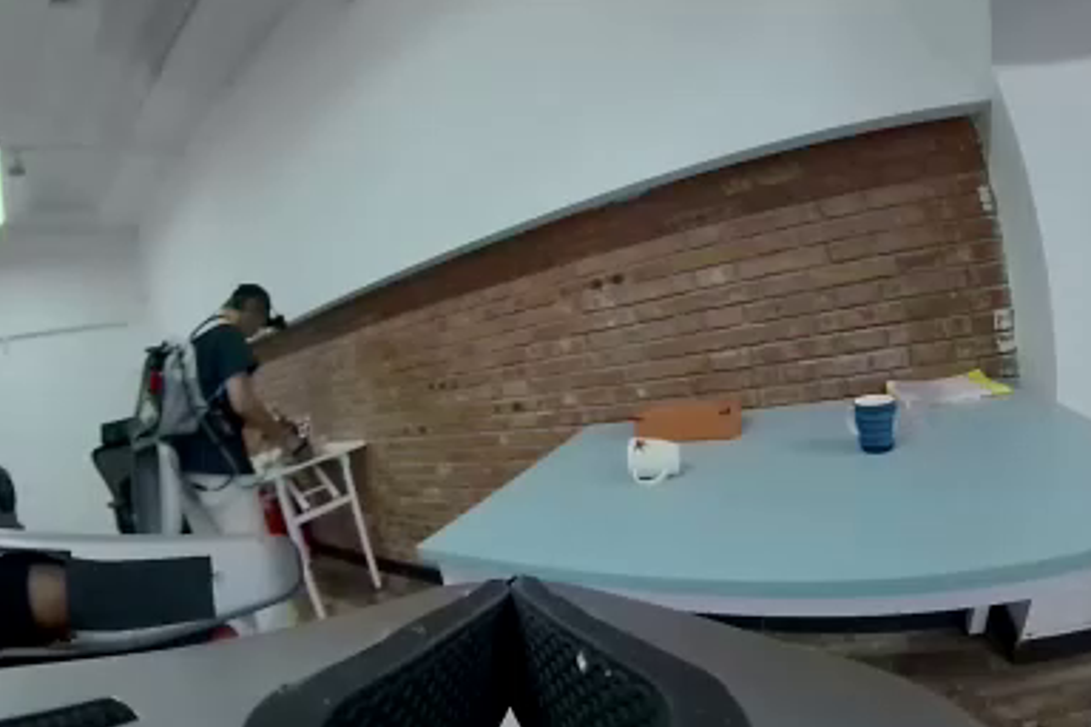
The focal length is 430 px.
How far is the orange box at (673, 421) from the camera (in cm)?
99.9
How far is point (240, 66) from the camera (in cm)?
217.2
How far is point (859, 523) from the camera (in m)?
0.447
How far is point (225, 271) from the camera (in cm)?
253.8
